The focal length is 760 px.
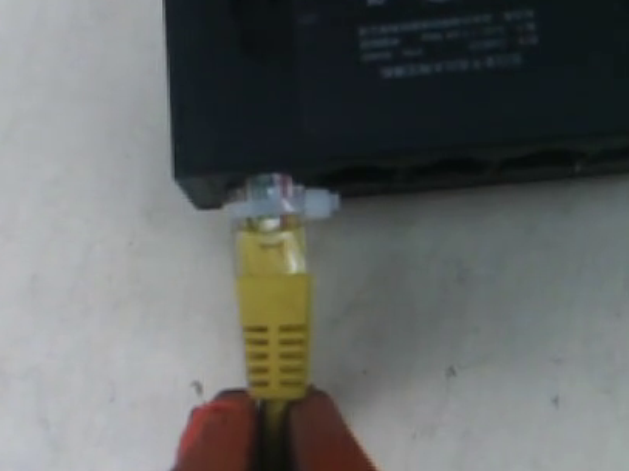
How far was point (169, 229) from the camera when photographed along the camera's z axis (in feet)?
0.46

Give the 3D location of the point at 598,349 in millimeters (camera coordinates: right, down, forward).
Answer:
(49, 20, 137)

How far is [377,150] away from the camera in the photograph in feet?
0.35

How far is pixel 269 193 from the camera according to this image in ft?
0.34

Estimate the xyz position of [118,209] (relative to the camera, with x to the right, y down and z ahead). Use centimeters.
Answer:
(-3.6, -0.5, 13.9)

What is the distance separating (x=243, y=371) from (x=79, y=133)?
0.177 feet

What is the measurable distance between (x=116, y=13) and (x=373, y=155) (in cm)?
6.5

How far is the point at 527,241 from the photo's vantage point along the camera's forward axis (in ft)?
0.45

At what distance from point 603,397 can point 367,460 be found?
6.0 cm

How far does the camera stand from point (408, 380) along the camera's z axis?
0.14 metres

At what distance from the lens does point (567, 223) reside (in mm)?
138

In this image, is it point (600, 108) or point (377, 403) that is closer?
point (600, 108)

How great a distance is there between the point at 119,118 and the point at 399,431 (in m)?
0.08

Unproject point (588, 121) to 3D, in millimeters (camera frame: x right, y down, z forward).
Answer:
(39, -16, 112)

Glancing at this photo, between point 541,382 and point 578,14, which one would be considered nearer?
point 578,14

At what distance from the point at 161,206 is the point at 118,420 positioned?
4.0cm

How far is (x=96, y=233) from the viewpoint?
0.14m

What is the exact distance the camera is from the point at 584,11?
0.373 feet

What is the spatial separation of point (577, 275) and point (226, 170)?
6.9cm

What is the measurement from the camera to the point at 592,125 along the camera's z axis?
0.368 ft

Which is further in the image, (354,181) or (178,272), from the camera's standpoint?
(178,272)
